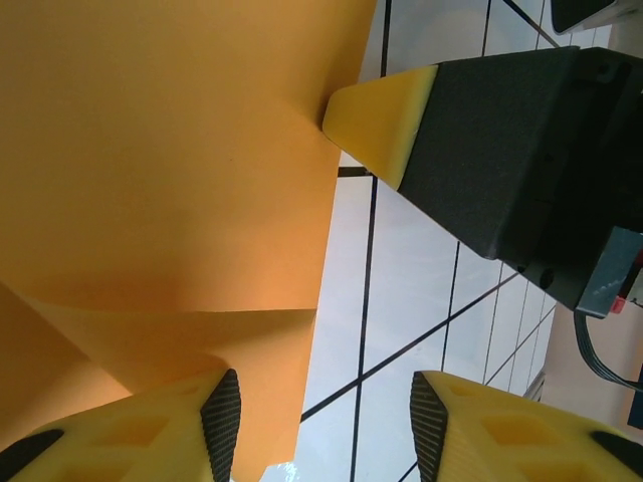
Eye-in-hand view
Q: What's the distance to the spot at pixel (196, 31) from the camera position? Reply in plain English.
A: About 10.0 centimetres.
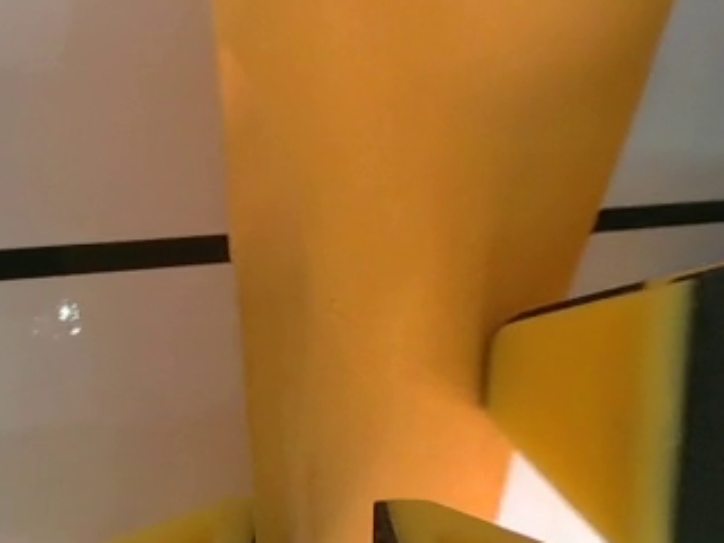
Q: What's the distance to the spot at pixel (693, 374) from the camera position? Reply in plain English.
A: About 10.2 centimetres.
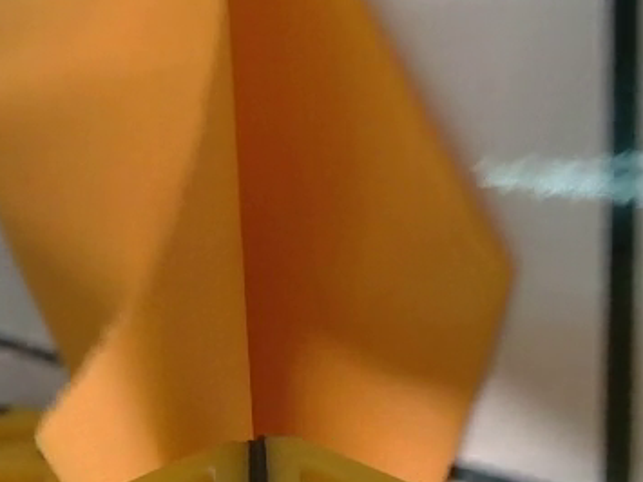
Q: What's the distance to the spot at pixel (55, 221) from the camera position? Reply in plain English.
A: About 15.2 centimetres.
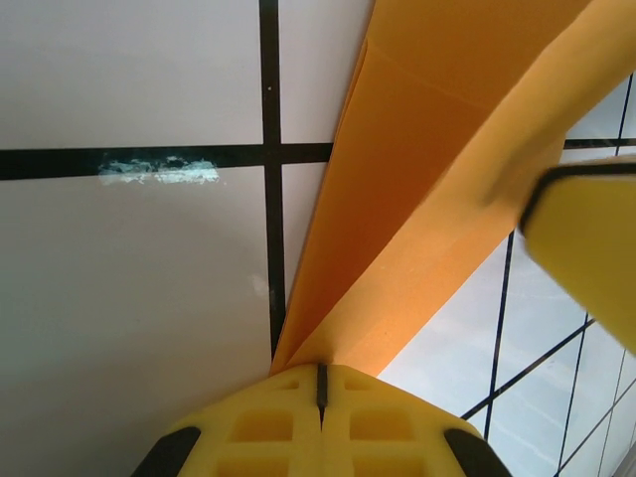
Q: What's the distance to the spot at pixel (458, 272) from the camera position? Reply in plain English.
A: About 12.3 centimetres.
